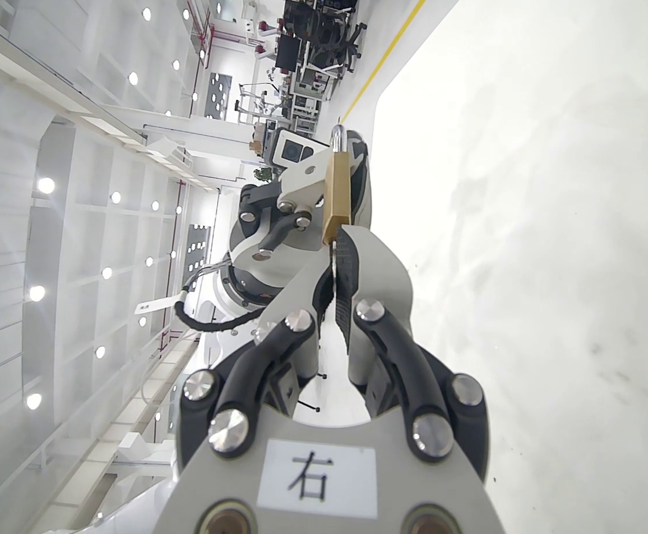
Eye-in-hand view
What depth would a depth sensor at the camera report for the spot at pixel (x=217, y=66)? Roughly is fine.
554cm

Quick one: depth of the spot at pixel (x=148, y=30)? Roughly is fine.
400cm

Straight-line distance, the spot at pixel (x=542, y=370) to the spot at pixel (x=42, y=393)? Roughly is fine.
521cm

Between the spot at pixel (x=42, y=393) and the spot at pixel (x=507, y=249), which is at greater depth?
The spot at pixel (x=42, y=393)

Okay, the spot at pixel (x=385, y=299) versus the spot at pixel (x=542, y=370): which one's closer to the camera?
The spot at pixel (x=385, y=299)

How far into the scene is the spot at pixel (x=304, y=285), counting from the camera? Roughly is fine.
11cm

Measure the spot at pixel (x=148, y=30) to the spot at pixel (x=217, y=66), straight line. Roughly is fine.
172cm

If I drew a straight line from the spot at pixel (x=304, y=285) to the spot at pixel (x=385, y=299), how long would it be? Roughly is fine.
3cm

